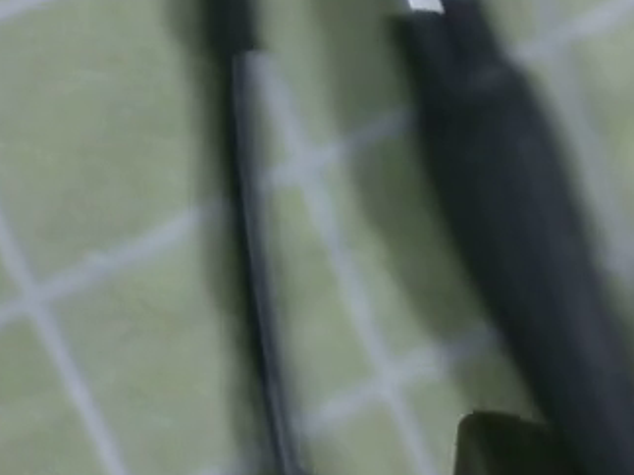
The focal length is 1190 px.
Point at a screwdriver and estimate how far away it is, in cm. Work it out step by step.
Location: (493, 161)
Edge pixels: (434, 189), (557, 143)
Size in the image = sqrt((557 - 434)**2 + (189 - 143)**2) = 131 px
Actual size ~ 1.9 cm
Distance = focal length * actual size / size in the image = 1190 * 1.9 / 131 = 17.3 cm
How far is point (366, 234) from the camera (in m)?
0.192
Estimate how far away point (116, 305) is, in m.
0.182
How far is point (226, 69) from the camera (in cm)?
17.9
